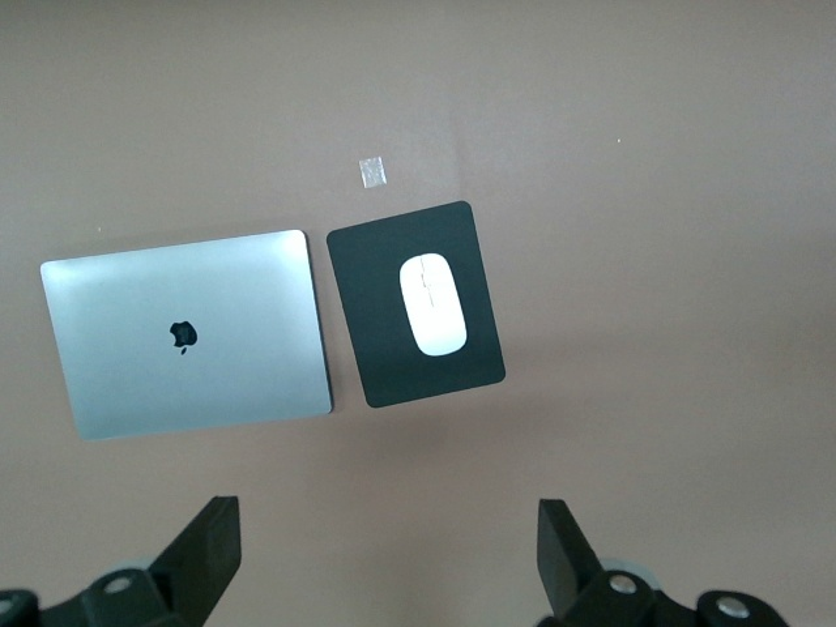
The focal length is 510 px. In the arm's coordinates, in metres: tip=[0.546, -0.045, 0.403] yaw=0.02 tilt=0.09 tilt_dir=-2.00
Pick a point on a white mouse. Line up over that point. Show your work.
White mouse: at (427, 286)
Where the gripper would land: (427, 312)
Error right in the image ≈ 0.001 m
Error up in the image ≈ 0.029 m
Image right, in the arm's axes = (cos(yaw), sin(yaw)) = (cos(0.02), sin(0.02)) = (1.000, 0.020)
Image up, in the arm's axes = (-sin(yaw), cos(yaw)) = (-0.020, 1.000)
Move = error right × image right + error up × image up = 0.001 × (1.000, 0.020) + 0.029 × (-0.020, 1.000) = (0.000, 0.029) m
Target = tip + move = (0.546, -0.045) + (0.000, 0.029) = (0.546, -0.016) m
Length of the move = √(0.000² + 0.029²) = 0.029 m
Lined up before moving (within 0.02 m)? 0.029 ≥ 0.02, so no
